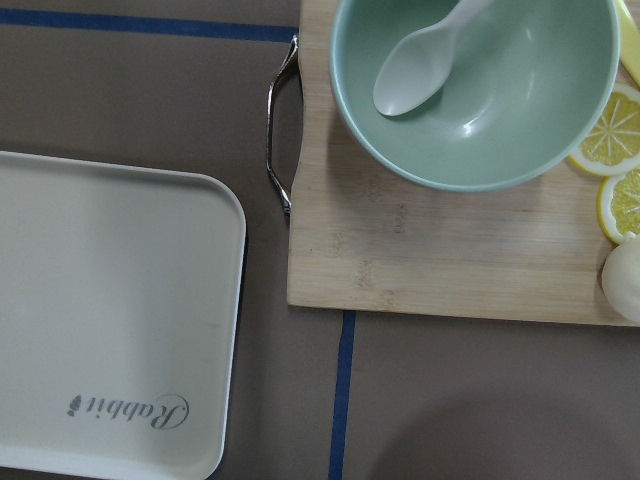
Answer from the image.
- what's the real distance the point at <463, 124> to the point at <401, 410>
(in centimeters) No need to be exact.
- About 20 centimeters
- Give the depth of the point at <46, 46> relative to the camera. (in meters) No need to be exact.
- About 0.31 meters
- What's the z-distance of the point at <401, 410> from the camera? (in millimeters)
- About 330 millimeters
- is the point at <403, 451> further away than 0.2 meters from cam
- Yep
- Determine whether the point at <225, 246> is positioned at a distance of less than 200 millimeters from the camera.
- Nope
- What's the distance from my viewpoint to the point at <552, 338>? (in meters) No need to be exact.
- About 0.32 meters
